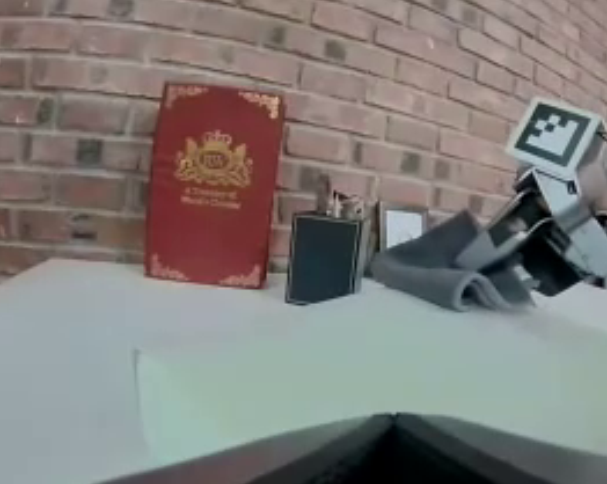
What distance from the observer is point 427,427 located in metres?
0.089

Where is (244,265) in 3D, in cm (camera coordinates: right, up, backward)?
(-8.4, -3.2, -50.3)

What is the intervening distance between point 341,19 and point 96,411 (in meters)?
0.663

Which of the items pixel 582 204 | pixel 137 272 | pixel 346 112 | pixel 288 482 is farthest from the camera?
pixel 346 112

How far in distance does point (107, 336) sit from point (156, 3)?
1.691 feet

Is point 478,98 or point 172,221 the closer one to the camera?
point 172,221

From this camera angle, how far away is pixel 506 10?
645mm

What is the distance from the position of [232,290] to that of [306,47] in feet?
1.404

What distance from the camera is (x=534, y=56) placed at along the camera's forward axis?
68.3 centimetres

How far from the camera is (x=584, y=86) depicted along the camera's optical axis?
0.737 m

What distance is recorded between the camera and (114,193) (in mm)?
555

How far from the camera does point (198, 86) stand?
47.3cm

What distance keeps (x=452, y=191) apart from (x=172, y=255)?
0.549 metres

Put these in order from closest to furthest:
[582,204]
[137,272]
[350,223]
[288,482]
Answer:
1. [288,482]
2. [582,204]
3. [350,223]
4. [137,272]

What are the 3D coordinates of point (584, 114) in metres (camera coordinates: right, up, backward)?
(0.229, 0.112, -0.221)

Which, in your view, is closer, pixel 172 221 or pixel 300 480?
pixel 300 480

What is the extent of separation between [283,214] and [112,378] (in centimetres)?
41.5

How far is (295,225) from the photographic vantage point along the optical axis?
1.447 feet

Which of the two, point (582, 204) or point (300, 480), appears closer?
point (300, 480)

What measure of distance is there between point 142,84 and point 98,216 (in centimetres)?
21.8

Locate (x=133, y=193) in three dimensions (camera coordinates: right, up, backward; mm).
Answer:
(-275, 77, -562)

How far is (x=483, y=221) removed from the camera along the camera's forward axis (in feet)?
2.368

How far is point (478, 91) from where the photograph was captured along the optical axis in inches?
26.20
